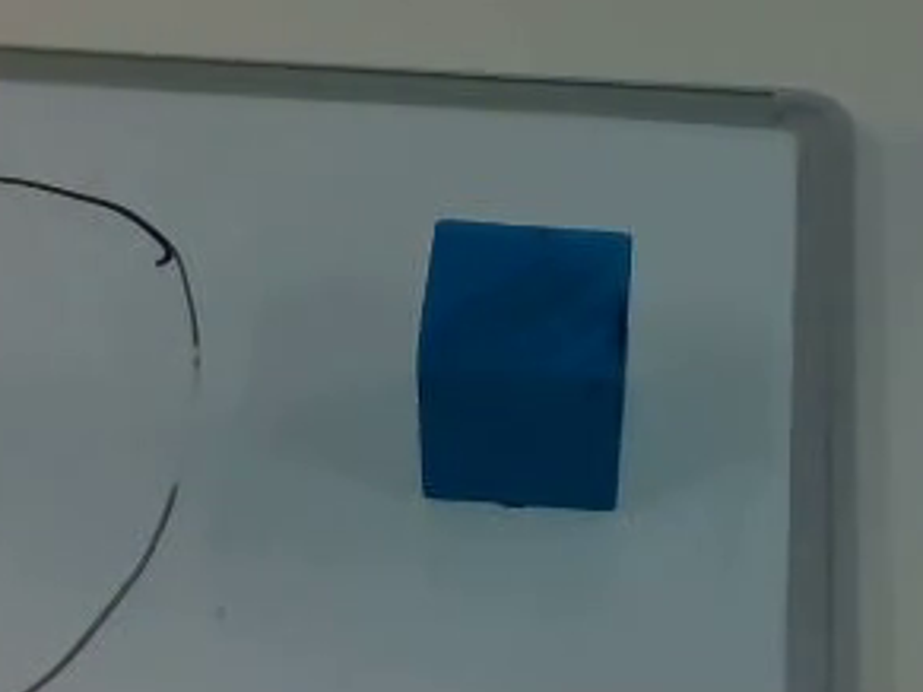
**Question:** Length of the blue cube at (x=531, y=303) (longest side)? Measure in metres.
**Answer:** 0.068 m.

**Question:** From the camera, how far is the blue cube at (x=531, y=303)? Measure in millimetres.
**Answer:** 455 mm.

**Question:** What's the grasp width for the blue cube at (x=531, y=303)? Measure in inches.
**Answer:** 1.8 in.

